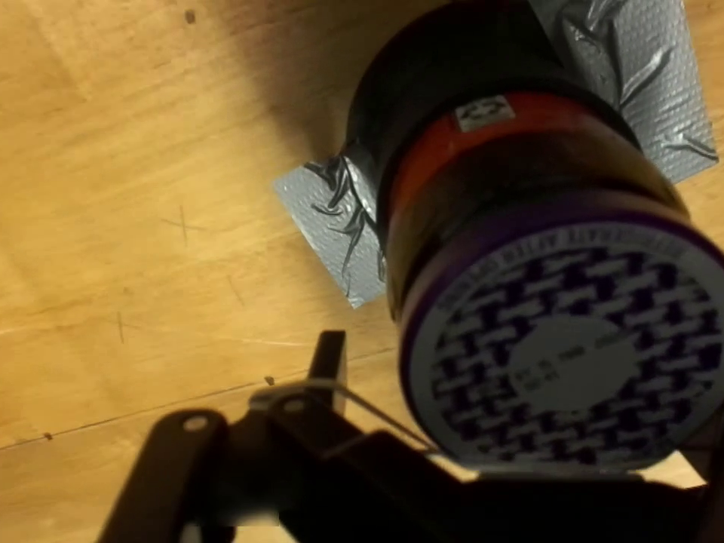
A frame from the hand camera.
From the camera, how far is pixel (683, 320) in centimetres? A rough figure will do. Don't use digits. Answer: Ten centimetres.
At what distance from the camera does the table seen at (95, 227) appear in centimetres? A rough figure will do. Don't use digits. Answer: Twenty-five centimetres.
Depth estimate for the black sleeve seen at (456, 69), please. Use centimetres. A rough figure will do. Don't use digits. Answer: Seventeen centimetres.
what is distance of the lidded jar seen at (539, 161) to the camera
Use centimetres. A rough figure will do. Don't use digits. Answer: Eleven centimetres.
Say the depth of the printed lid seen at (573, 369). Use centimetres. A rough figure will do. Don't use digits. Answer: Eleven centimetres.
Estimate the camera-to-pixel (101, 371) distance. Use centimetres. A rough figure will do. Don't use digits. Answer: Twenty-nine centimetres.
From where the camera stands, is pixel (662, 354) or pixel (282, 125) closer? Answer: Pixel (662, 354).
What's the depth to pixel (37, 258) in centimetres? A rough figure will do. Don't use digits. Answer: Twenty-six centimetres.
